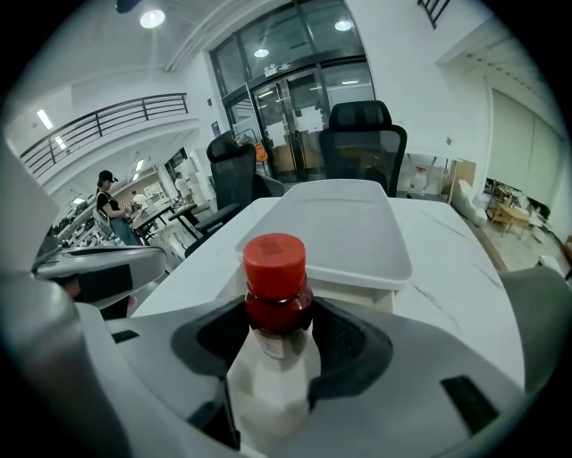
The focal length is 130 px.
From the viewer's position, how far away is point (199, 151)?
10.940 ft

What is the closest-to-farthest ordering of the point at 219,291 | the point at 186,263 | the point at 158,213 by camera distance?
the point at 219,291 → the point at 186,263 → the point at 158,213

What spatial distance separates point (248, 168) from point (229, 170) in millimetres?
190

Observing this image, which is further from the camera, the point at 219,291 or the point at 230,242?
the point at 230,242

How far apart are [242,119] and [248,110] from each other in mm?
311

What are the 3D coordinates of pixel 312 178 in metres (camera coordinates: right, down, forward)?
(0.691, -1.270, 3.032)

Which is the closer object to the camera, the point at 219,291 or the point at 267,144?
the point at 219,291

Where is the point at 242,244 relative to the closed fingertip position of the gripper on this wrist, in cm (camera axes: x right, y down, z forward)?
(-4.5, -3.7, 6.2)

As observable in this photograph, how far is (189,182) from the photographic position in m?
3.726

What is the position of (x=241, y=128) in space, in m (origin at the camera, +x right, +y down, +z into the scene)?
(-1.081, -2.719, 2.952)

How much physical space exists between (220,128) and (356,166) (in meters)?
3.822

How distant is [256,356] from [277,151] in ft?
11.560

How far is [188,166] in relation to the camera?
11.542ft

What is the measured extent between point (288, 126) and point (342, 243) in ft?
10.859

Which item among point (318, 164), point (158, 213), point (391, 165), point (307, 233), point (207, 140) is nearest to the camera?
point (307, 233)

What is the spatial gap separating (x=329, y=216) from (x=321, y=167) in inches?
120.95

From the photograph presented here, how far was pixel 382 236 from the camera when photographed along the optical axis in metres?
0.127

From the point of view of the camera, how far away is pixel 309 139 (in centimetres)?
250.4

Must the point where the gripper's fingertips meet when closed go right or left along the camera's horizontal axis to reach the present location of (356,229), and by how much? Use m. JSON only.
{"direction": "right", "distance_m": 0.092}

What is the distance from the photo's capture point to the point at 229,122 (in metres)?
2.930

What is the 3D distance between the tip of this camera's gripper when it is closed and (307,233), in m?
0.085

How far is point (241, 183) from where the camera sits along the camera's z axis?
2.708ft

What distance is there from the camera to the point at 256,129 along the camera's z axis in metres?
2.814

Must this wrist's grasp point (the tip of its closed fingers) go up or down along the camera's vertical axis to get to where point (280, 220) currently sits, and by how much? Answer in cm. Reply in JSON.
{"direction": "up", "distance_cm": 7.1}

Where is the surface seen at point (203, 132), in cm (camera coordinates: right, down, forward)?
(-236.3, -294.7, 313.3)

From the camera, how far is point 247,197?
836 mm

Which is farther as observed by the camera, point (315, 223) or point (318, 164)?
point (318, 164)
